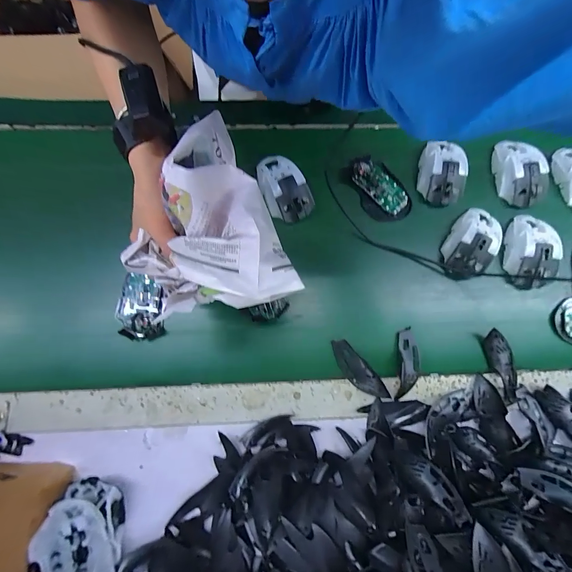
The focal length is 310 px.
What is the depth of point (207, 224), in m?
0.260
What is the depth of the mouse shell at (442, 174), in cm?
48.5
